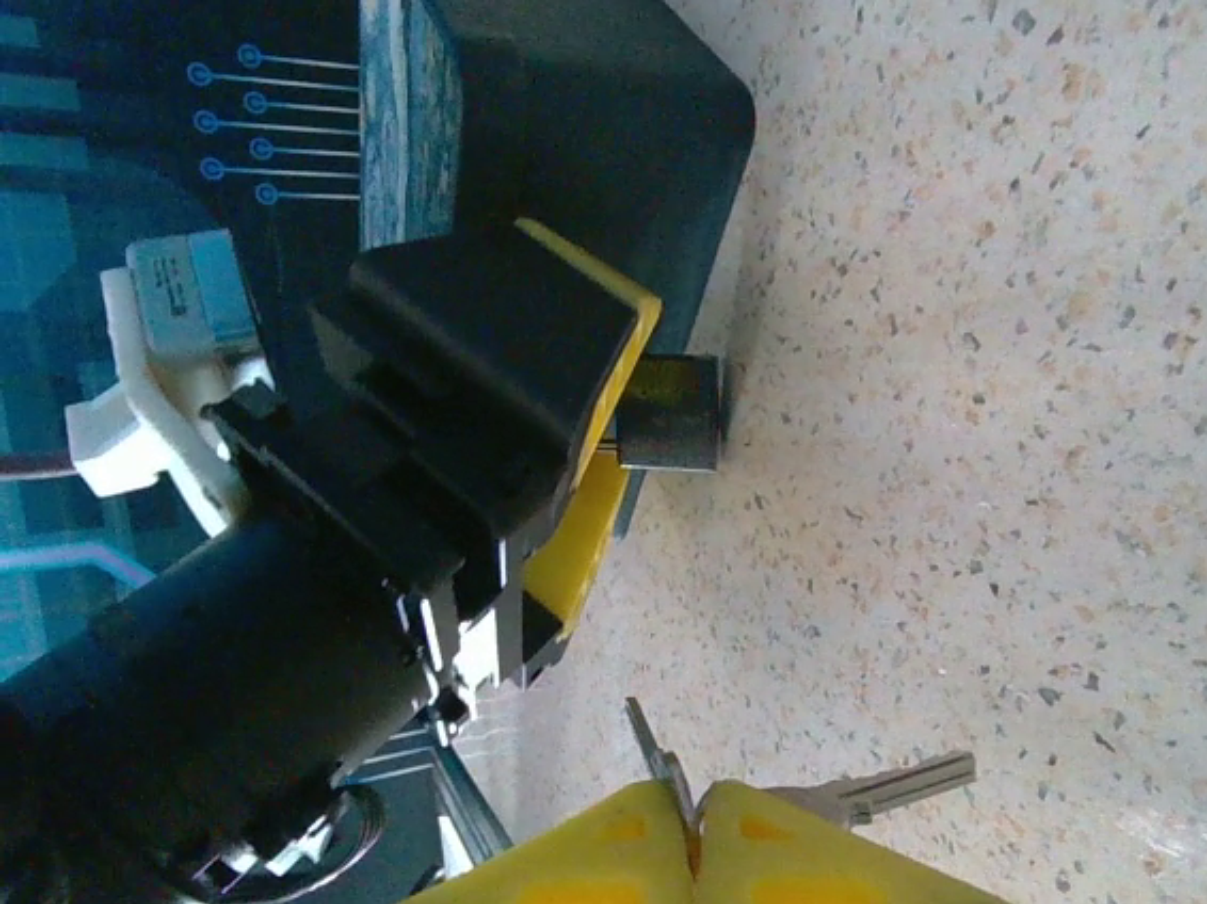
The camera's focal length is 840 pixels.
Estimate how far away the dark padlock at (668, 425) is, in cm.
23.8
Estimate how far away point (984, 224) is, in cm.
14.8
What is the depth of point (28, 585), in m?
0.67
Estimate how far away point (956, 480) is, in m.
0.16
